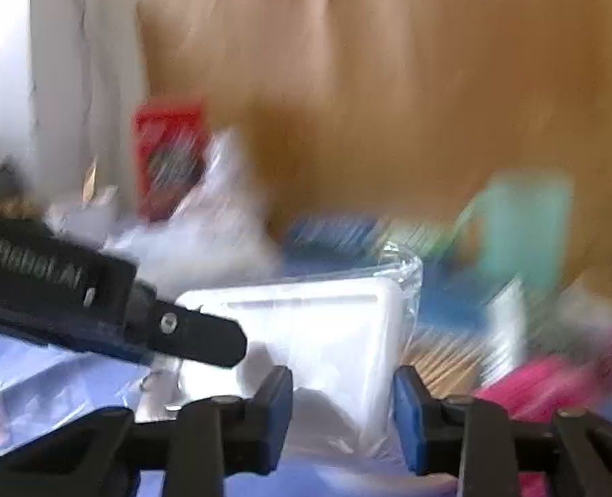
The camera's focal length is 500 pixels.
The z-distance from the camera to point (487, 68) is 49.8 cm.
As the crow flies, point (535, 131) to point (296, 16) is 33.5 cm.
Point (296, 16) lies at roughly 61.2 cm from the camera.
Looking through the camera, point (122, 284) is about 10.6 cm away.
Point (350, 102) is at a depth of 60.6 cm.
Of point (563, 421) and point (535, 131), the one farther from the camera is point (535, 131).
